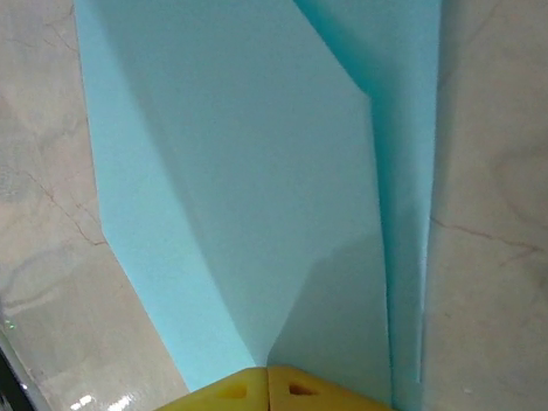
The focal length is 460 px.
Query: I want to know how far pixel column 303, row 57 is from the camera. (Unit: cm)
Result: Around 6.7cm.
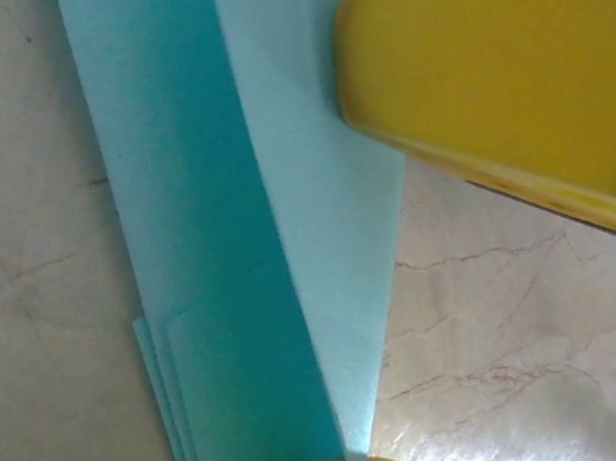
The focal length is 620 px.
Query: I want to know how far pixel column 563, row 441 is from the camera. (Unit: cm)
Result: Around 16.8cm.
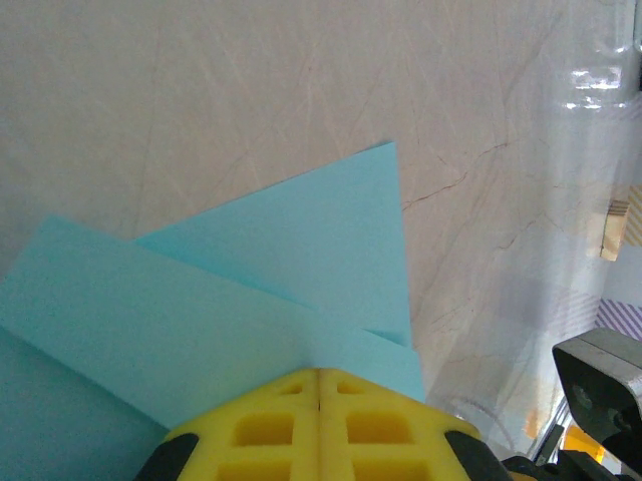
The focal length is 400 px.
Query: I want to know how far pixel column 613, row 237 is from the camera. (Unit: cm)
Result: Around 41.6cm.
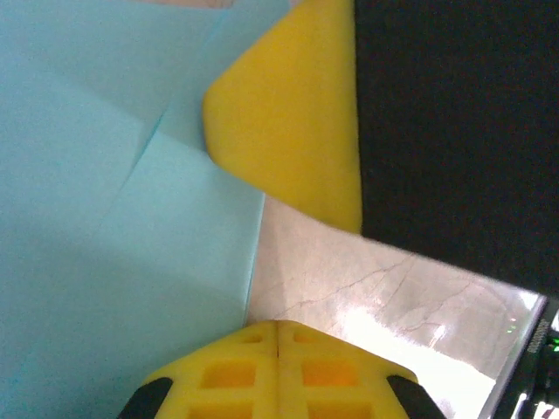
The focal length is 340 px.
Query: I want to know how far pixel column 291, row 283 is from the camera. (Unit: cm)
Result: Around 9.9cm.
